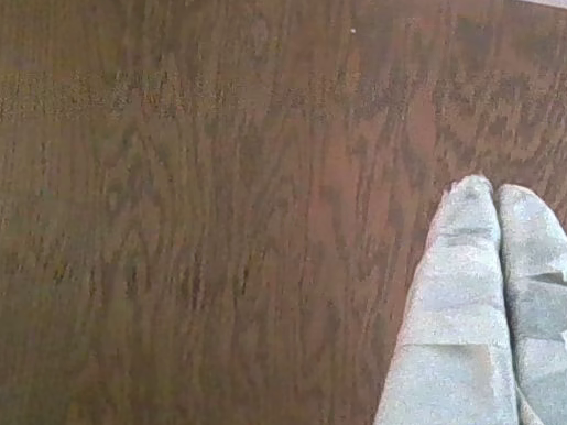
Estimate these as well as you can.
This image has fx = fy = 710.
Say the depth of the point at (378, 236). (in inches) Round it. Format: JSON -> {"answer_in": 23}
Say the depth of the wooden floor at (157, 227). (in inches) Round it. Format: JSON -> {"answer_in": 24}
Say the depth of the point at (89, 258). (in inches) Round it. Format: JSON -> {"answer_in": 25}
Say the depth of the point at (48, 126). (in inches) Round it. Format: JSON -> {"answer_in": 25}
